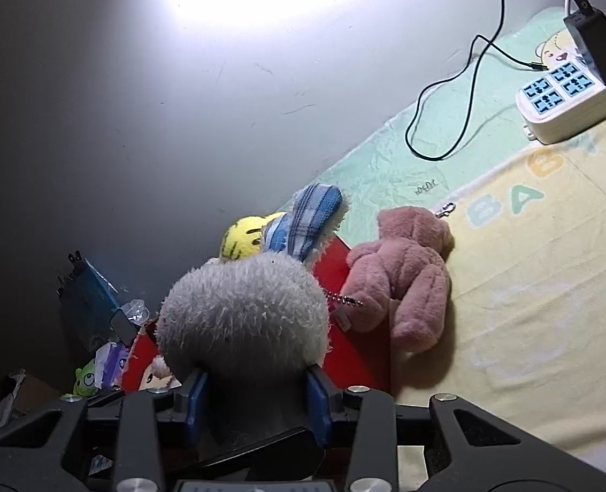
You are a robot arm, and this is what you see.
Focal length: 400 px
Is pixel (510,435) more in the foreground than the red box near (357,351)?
yes
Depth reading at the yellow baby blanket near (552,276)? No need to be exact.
I'd say 26 centimetres.
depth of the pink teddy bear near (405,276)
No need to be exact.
I'd say 32 centimetres.
